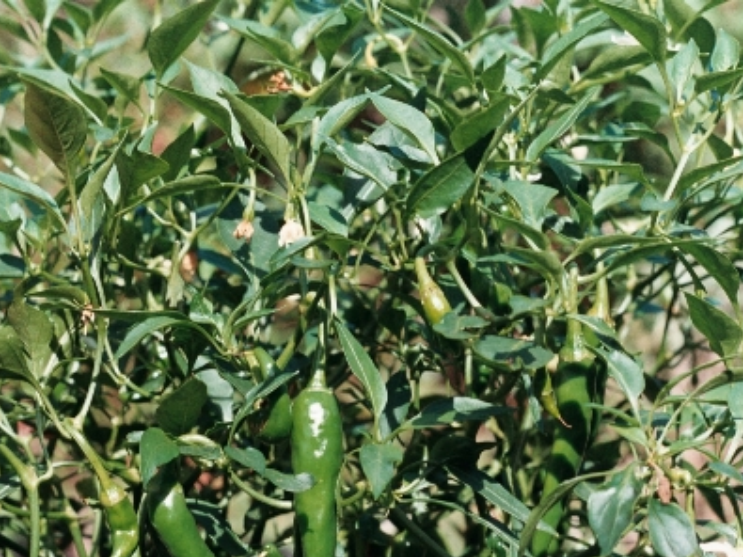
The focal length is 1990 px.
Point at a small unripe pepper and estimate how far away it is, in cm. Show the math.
Location: (567, 429)
Edge pixels: (546, 554), (582, 324)
Size in the image = sqrt((582 - 546)^2 + (554 - 324)^2) = 233 px
True size: about 8.8 cm
Distance from the camera = focal length * true size / size in the image = 1990 * 8.8 / 233 = 75.2 cm
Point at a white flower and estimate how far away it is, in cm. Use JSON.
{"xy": [740, 548], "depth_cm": 72.4}
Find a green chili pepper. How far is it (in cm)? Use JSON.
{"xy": [318, 497], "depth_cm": 73.6}
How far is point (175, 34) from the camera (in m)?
0.77
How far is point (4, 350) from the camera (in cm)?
70.9
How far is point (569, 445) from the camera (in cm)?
76.8
